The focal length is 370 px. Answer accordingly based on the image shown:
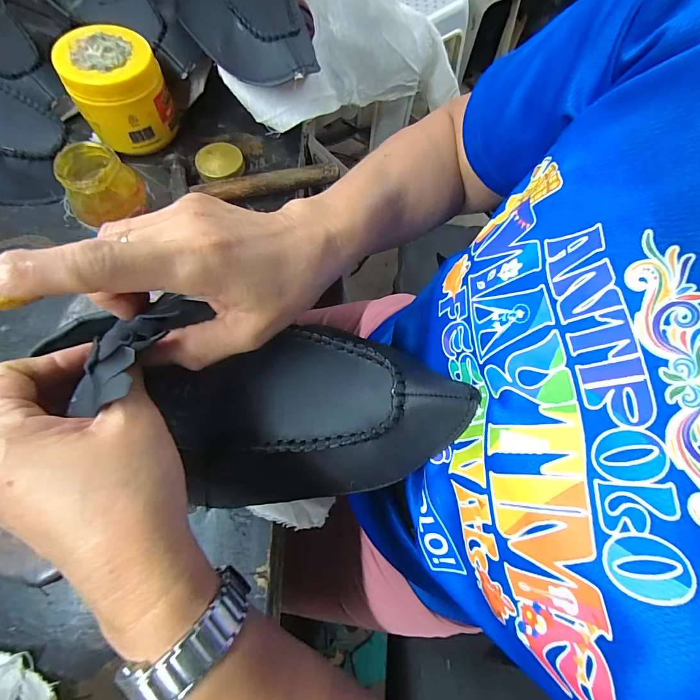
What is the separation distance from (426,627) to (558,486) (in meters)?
0.349

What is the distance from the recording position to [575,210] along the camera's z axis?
0.573ft

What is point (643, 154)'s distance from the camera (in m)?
0.153

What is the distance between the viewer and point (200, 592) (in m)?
0.151

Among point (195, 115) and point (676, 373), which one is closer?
point (676, 373)

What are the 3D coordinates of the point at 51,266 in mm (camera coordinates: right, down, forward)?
(-111, -31, 135)

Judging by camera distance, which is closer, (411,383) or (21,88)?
(411,383)

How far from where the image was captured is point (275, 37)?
1.215 feet

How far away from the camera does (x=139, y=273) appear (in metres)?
0.150

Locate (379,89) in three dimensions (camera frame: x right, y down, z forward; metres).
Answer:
(0.071, -0.629, 0.870)

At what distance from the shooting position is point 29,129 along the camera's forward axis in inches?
14.56

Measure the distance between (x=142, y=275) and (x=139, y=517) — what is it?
97 millimetres

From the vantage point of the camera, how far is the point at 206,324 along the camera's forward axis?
193mm

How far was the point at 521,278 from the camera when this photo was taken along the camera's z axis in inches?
7.57

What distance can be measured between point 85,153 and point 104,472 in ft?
1.058

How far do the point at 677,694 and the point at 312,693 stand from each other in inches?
5.37

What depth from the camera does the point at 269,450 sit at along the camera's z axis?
0.700 feet

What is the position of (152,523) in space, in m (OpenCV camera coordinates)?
(-0.078, 0.069, 0.147)

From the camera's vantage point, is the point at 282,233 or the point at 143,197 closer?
the point at 282,233

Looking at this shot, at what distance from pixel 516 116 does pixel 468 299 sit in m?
0.129

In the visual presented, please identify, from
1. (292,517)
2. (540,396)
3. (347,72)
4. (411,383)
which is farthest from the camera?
(347,72)

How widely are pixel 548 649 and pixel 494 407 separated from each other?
0.106 metres

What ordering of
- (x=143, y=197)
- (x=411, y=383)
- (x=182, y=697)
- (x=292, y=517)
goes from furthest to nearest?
1. (x=143, y=197)
2. (x=292, y=517)
3. (x=411, y=383)
4. (x=182, y=697)
